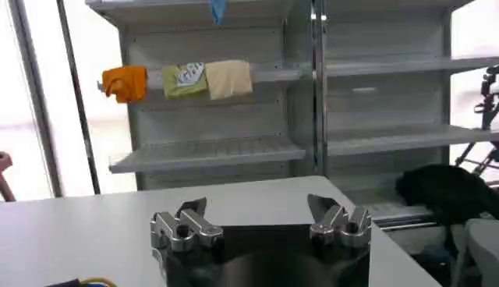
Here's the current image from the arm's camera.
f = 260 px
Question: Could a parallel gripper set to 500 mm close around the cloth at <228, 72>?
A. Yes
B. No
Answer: A

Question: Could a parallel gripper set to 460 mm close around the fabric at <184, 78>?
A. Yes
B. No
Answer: A

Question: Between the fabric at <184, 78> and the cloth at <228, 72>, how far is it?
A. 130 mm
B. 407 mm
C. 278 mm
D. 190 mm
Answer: D

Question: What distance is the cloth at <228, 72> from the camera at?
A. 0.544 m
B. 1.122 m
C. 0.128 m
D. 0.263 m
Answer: B

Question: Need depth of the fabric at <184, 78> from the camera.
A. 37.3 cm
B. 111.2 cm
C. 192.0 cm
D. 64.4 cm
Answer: B

